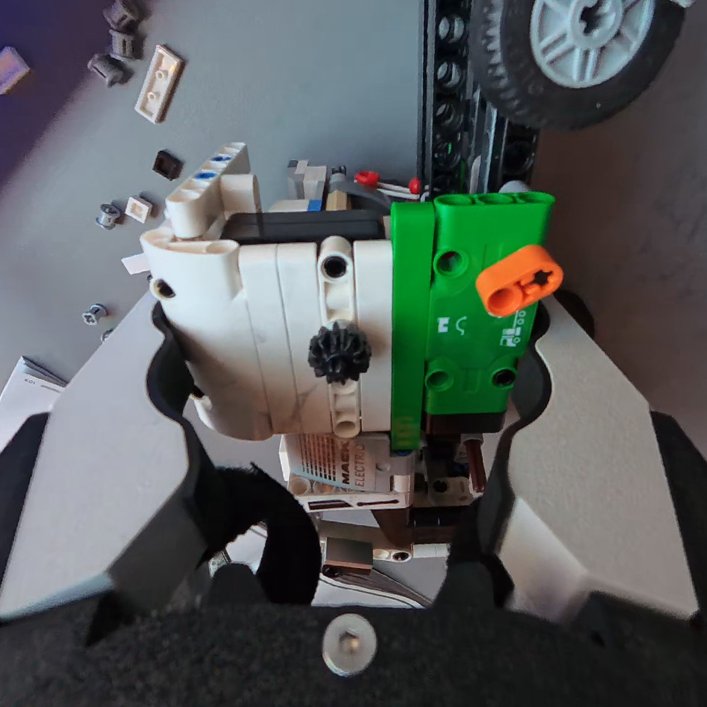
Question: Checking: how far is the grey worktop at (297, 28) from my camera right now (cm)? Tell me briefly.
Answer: Maybe 13.7 cm.

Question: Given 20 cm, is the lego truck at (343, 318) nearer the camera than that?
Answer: Yes

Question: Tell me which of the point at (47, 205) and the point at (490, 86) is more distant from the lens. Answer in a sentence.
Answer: The point at (47, 205) is further.

